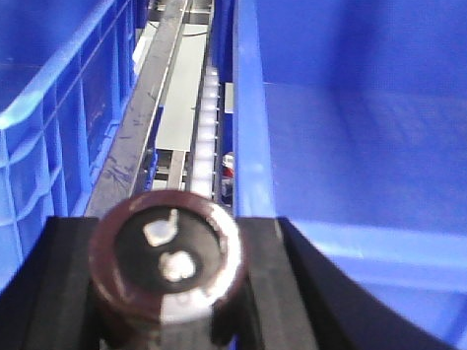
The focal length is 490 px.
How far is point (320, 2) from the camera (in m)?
0.584
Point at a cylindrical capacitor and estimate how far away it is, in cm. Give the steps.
Location: (167, 259)
Edges: (94, 281), (242, 281)
Span in pixels = 242 - 94 = 148 px
Actual span ≈ 2.6 cm
Distance = focal length × actual span / span in pixels = 490 × 2.6 / 148 = 8.6 cm
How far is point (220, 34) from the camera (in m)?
0.667
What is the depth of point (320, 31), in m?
0.599
